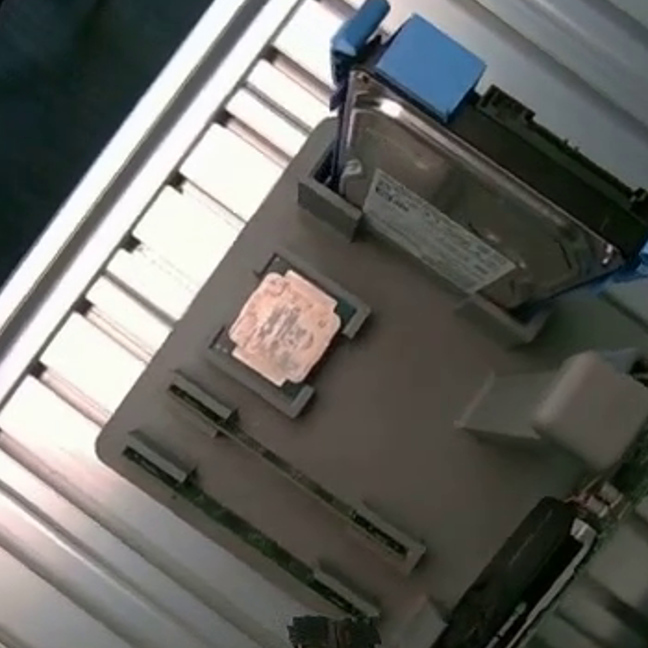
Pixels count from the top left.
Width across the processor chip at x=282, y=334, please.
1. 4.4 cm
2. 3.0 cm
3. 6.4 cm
1. 4.4 cm

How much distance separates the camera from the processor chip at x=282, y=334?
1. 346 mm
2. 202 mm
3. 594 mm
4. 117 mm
1. 346 mm

